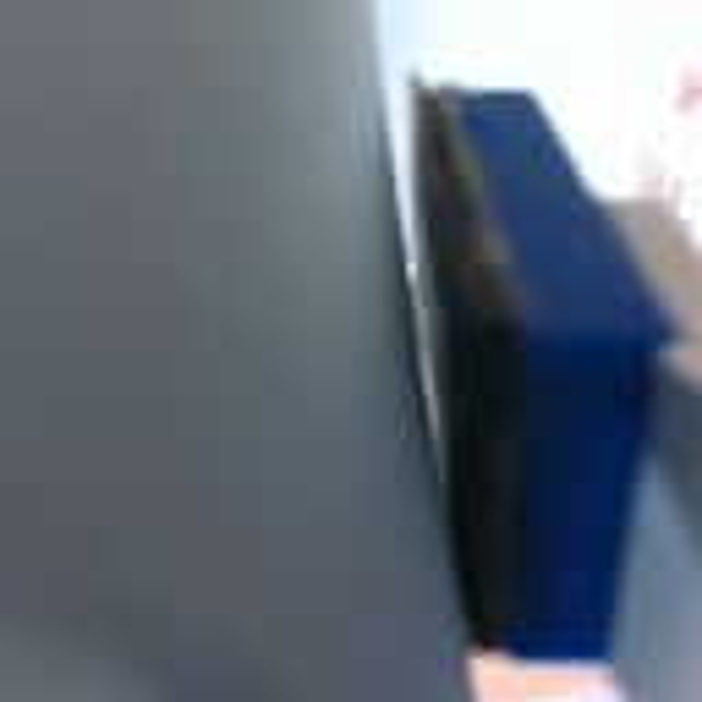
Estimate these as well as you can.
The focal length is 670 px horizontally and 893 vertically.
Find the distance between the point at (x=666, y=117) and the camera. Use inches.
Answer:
Around 31.9 in
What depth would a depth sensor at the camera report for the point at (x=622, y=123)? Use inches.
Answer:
Around 32.2 in
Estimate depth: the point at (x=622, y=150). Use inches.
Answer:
Around 32.5 in
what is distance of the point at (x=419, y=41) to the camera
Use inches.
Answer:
Around 32.6 in
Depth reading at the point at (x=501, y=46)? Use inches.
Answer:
Around 32.4 in
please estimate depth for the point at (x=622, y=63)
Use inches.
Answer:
Around 31.7 in
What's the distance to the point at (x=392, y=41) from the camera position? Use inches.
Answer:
Around 32.6 in
